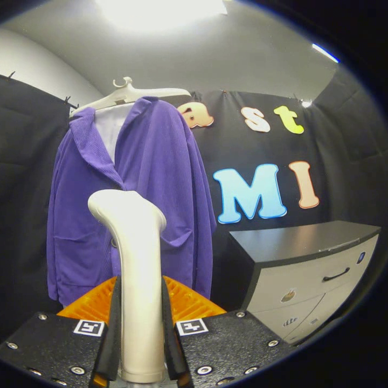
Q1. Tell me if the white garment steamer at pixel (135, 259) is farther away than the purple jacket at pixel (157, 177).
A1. No.

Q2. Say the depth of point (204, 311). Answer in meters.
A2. 0.084 m.

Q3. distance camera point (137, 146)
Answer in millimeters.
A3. 351 mm.

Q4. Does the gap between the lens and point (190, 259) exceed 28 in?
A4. No.

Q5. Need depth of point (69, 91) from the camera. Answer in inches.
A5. 60.0 in.

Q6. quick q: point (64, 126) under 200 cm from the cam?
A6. Yes.

